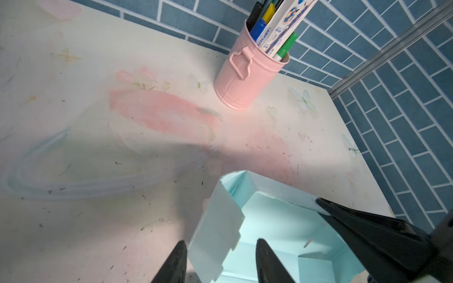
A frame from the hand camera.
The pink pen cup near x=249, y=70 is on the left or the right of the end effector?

The side of the gripper that the pink pen cup near x=249, y=70 is on is the right.

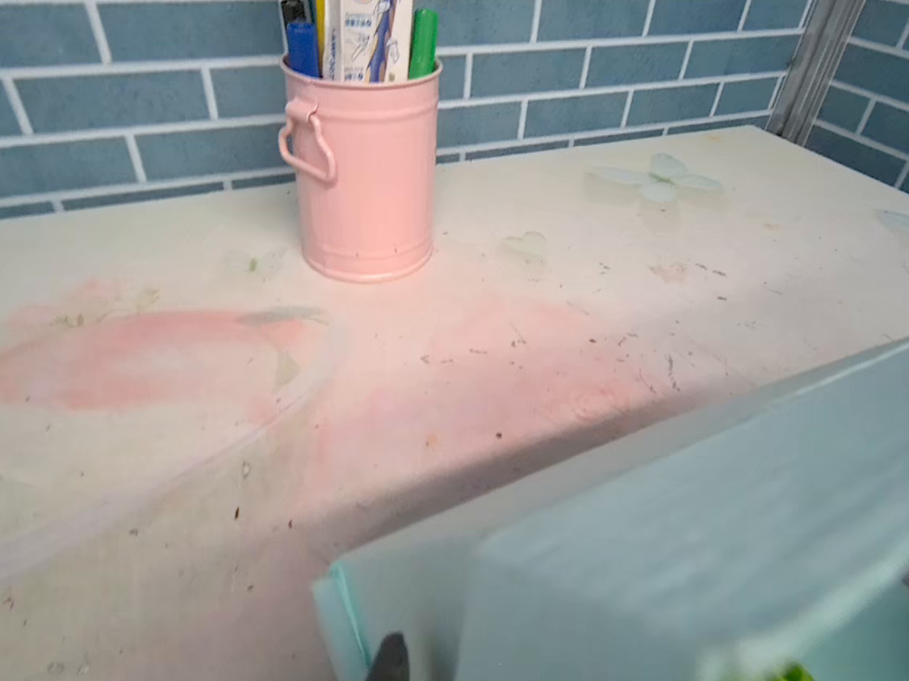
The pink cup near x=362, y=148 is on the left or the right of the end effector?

The side of the gripper that the pink cup near x=362, y=148 is on is the left.

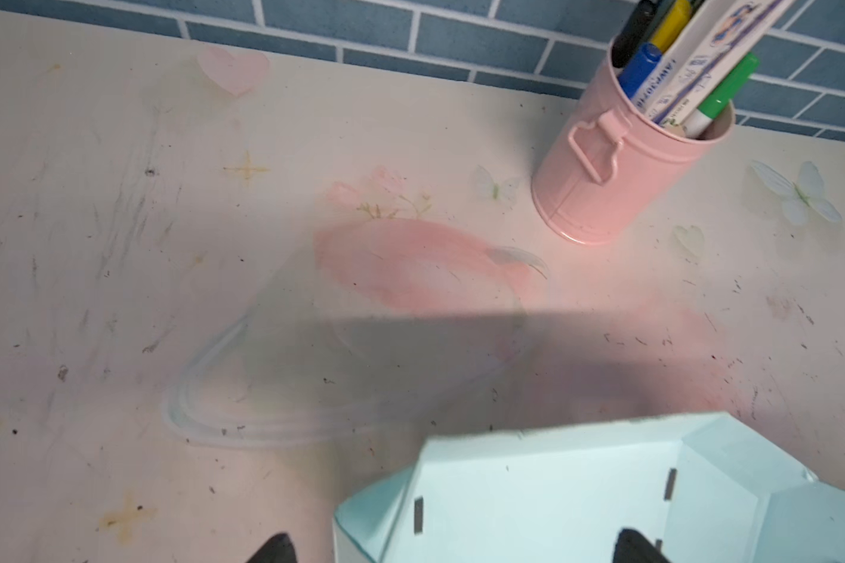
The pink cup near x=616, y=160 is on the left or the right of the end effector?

The side of the gripper that the pink cup near x=616, y=160 is on is the right.

